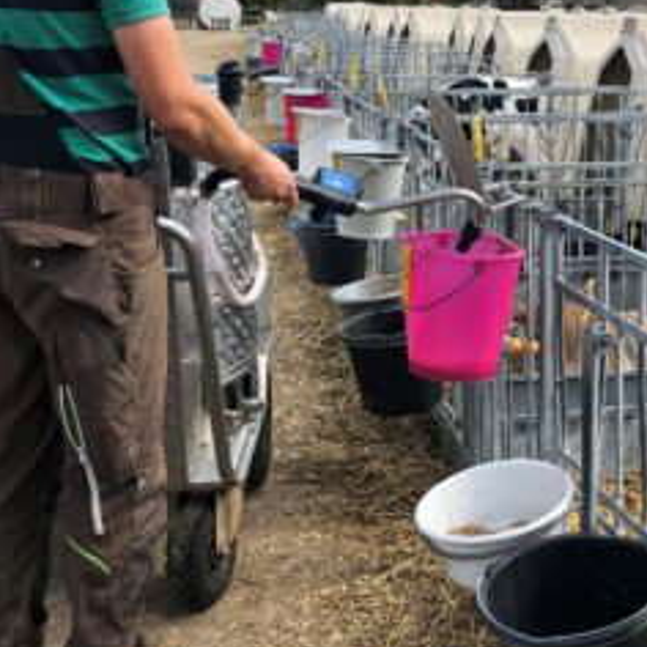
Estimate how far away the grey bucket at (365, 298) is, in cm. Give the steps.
Edges: (332, 304), (401, 284)
Physical size ≈ 32.3 cm
Apparent size = √((401 − 332)² + (304 − 284)²) = 72 px
Focal length ≈ 1100 px
Distance from the camera = focal length × physical size / apparent size = 1100 × 32.3 / 72 = 493.5 cm
